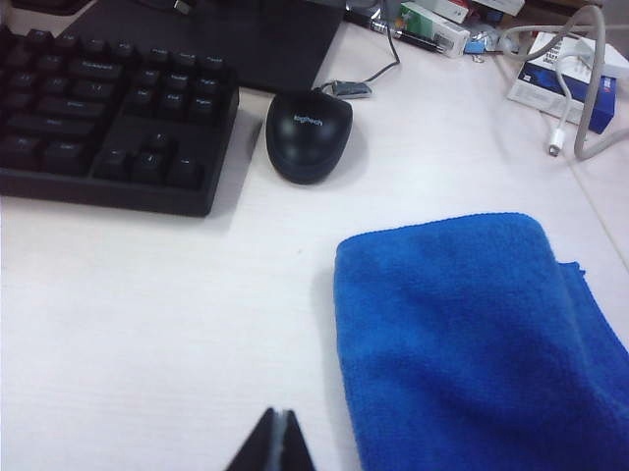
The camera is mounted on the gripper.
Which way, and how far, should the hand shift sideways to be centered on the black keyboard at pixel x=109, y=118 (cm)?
Left by 12.7 cm
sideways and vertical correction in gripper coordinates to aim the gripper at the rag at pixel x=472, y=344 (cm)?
Right by 7.2 cm, down by 5.3 cm
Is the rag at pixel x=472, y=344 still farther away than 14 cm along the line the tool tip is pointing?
No
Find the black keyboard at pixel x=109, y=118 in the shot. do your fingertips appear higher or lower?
Lower
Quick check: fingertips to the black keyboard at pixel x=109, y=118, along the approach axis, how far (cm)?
21.7 cm
